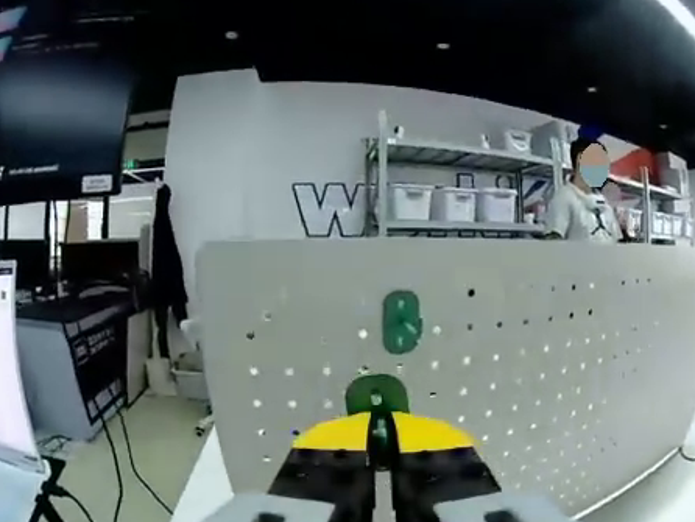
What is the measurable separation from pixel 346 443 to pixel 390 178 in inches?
110.29

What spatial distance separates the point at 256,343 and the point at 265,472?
0.377 ft

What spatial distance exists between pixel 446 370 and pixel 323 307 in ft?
0.335

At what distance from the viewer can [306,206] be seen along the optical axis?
8.848 feet

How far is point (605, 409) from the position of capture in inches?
9.70

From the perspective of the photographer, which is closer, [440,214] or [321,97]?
[440,214]

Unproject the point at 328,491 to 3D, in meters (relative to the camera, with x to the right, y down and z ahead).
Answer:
(-0.006, 0.054, 0.063)

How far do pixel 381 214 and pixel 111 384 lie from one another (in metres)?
2.176

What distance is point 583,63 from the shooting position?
1913mm

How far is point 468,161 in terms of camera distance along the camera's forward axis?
2.553 metres

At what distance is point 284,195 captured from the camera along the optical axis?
8.724 feet

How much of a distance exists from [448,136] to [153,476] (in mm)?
3412

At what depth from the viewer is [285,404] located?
8.64 inches

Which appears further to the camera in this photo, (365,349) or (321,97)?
(321,97)

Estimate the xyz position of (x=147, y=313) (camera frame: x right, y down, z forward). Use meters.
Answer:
(-1.553, 0.404, 2.180)

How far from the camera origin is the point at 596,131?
2.895m

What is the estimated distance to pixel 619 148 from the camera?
115.02 inches

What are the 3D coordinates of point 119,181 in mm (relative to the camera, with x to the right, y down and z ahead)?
(-210, -70, 241)

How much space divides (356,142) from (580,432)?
2.763m

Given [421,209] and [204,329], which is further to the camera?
[421,209]

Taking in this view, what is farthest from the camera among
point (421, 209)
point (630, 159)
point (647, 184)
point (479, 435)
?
point (630, 159)

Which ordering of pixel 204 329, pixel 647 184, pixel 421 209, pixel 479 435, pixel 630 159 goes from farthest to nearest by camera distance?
pixel 630 159 > pixel 647 184 > pixel 421 209 > pixel 479 435 > pixel 204 329

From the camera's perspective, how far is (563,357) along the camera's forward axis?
9.27 inches
